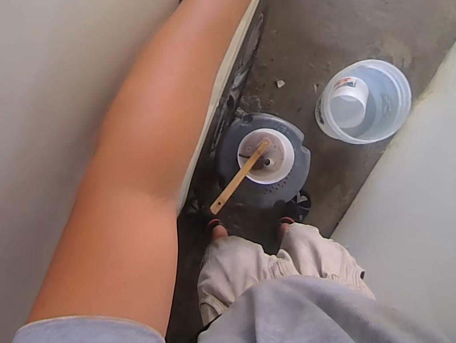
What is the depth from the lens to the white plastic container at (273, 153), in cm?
89.3
